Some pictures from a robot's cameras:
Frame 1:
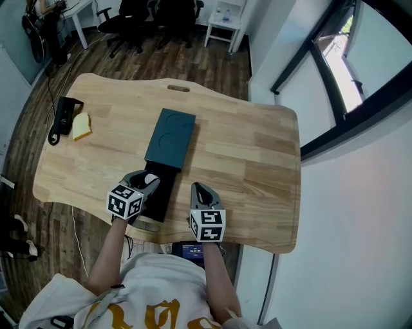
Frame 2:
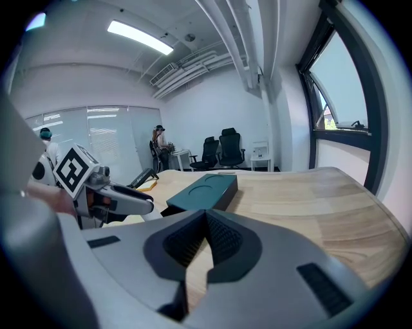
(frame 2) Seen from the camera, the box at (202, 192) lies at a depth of 0.31 m.
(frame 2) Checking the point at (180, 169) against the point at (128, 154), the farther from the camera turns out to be the point at (180, 169).
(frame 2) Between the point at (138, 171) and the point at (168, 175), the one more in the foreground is the point at (168, 175).
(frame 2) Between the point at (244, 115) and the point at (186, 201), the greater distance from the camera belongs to the point at (244, 115).
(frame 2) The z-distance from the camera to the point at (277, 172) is 0.46 m.
